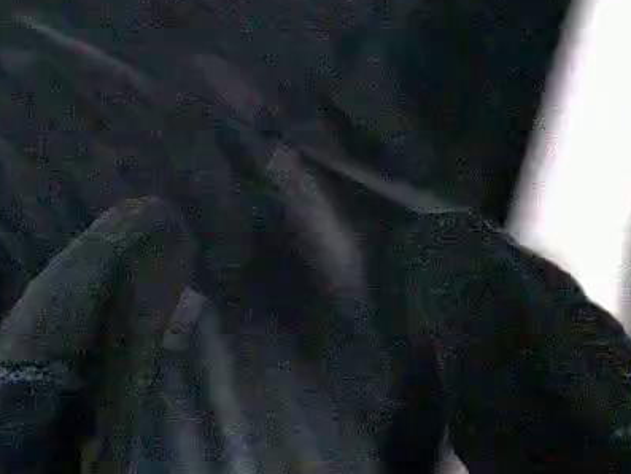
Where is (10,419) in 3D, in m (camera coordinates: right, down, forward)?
(-0.028, 0.017, 0.056)

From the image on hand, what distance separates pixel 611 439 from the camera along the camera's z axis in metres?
0.069

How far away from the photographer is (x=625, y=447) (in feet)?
0.223

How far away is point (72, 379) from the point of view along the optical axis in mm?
61

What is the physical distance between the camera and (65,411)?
59mm

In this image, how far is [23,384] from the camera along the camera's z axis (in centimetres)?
5.9

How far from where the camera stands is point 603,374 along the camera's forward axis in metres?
0.075

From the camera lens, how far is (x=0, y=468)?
0.053 meters

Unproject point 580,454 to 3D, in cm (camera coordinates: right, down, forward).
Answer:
(2.7, 2.2, 7.0)

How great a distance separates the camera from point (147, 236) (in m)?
0.083

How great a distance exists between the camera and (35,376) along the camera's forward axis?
0.198ft
